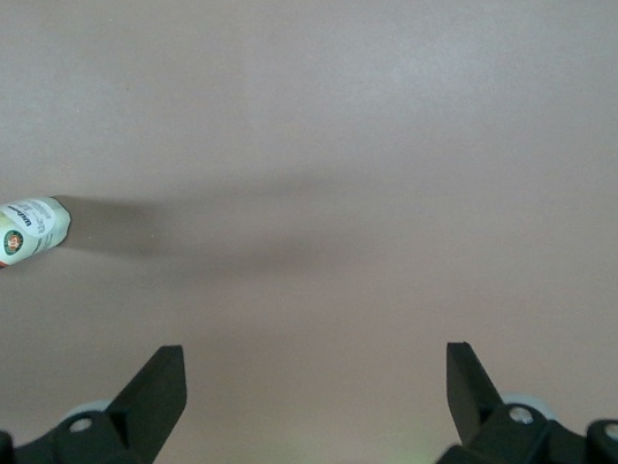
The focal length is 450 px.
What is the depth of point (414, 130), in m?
0.601
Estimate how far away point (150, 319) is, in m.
0.644
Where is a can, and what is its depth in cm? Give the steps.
Position in the image: (22, 228)
Opposite edges: (4, 204), (26, 256)
Size in the image = sqrt((26 - 4)^2 + (256 - 204)^2) = 56 px
Actual size: about 6.8 cm
Distance from the camera = focal length * actual size / size in the image = 450 * 6.8 / 56 = 54.6 cm
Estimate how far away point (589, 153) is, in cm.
60.8
